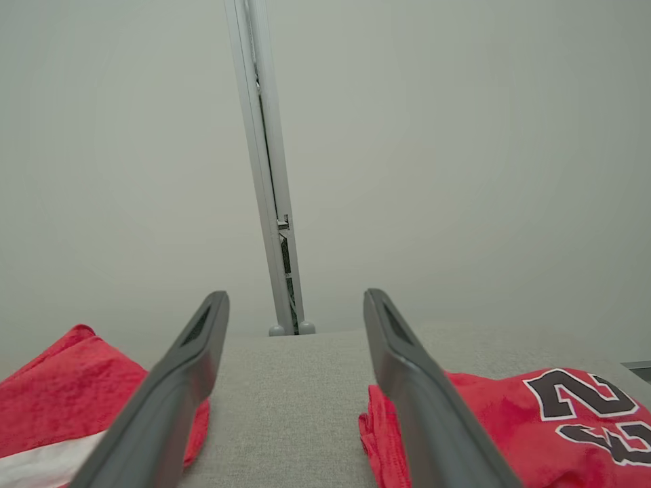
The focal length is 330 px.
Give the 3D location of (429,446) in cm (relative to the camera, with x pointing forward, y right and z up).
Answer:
(6.3, 1.9, -3.7)

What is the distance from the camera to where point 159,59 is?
569mm

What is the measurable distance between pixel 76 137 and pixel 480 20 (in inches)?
30.11

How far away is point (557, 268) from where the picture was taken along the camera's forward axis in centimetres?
71.9

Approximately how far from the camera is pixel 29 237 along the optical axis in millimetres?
649

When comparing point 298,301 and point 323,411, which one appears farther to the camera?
point 298,301

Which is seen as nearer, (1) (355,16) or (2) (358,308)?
(1) (355,16)

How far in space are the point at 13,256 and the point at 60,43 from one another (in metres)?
0.463

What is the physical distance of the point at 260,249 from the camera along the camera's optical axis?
2.279 ft

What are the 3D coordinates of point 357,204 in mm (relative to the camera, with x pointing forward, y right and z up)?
(675, 61, 78)

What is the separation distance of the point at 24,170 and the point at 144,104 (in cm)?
29.3

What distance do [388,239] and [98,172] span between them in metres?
0.601

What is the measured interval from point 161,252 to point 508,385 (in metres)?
0.645

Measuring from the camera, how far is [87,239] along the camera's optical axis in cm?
66.2

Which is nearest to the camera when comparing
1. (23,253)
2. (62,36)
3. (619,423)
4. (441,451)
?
(441,451)

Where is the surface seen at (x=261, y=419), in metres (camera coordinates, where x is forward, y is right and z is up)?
(0.316, -0.062, -0.170)

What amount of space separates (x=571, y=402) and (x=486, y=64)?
549 mm

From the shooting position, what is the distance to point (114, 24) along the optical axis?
0.544 metres

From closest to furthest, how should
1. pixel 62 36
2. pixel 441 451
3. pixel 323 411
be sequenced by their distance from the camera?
pixel 441 451 → pixel 323 411 → pixel 62 36

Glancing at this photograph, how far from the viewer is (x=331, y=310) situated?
75.0cm

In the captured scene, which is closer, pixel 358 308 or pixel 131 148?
pixel 131 148

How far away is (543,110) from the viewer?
61.9 cm

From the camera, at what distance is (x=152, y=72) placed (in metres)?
0.575
